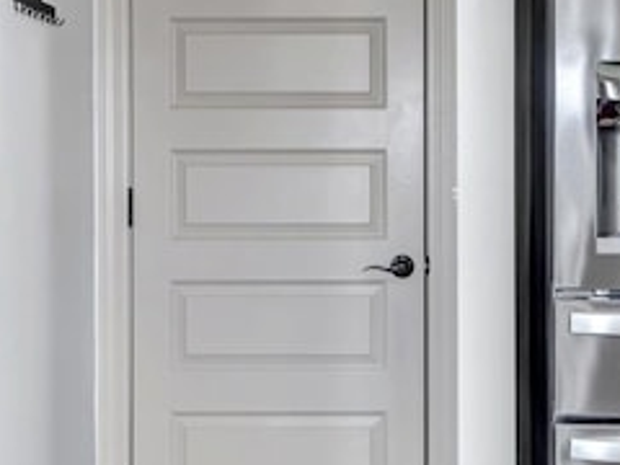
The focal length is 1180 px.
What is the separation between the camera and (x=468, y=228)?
8.06 ft

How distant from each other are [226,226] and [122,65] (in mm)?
529

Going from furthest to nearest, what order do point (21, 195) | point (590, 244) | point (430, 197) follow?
1. point (430, 197)
2. point (21, 195)
3. point (590, 244)

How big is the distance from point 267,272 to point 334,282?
7.6 inches

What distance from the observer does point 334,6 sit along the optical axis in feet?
10.9

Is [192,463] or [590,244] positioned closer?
[590,244]

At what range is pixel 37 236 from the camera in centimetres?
289

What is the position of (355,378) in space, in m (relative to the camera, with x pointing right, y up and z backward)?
(0.13, -0.41, -3.34)

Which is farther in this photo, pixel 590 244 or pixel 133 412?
pixel 133 412

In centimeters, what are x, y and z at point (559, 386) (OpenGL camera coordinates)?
(50, -31, -234)

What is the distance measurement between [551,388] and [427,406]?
0.93 m

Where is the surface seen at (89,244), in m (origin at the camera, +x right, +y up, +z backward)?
(-0.60, -0.03, -3.33)

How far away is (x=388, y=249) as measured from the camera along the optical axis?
3.31 m

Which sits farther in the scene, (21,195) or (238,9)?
(238,9)

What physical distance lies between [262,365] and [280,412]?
141 mm

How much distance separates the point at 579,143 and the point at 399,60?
107 cm

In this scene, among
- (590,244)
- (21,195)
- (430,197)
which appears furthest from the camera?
(430,197)

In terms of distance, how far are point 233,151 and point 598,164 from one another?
1.32 metres

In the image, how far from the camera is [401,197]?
329cm

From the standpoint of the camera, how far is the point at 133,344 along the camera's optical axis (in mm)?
3408

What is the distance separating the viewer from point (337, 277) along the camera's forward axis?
10.9 ft

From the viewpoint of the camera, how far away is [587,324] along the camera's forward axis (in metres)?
2.30

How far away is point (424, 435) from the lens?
3.31m
